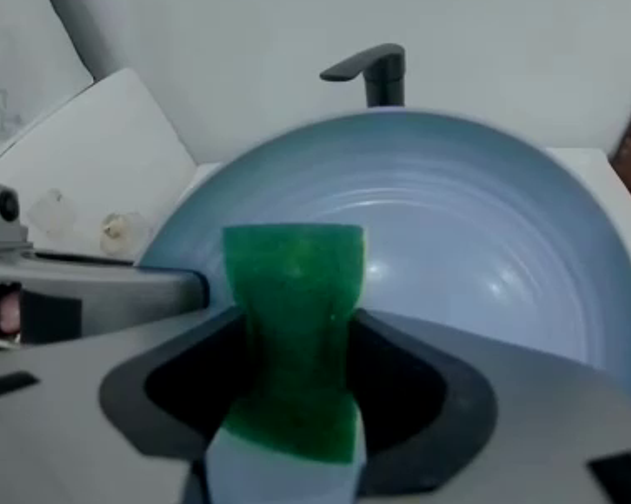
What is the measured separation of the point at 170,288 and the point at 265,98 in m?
0.348

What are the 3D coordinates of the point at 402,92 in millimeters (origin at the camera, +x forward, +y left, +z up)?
(203, -87, 148)

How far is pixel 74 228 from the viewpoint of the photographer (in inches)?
10.73

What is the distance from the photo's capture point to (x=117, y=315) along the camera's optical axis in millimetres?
83

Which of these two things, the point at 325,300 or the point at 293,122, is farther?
the point at 293,122

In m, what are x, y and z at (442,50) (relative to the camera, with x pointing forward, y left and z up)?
(0.231, -0.167, 0.238)

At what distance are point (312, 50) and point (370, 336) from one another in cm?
34.0

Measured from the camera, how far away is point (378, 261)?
0.114 meters

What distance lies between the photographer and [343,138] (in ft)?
0.329

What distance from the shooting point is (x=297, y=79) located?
0.302 m

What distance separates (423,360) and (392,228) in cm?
5.7

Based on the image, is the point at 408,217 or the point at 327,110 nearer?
the point at 408,217

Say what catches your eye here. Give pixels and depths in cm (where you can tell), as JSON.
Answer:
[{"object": "black faucet", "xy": [367, 74]}, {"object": "green scrubber", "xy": [290, 326], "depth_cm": 10.4}, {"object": "plate", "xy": [486, 247]}]

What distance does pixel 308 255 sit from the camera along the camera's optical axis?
10.0 centimetres

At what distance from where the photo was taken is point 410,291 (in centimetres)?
11.2

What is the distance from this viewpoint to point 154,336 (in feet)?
0.259

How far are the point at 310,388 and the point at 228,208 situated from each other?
0.090 metres

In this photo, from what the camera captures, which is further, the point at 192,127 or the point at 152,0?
the point at 192,127
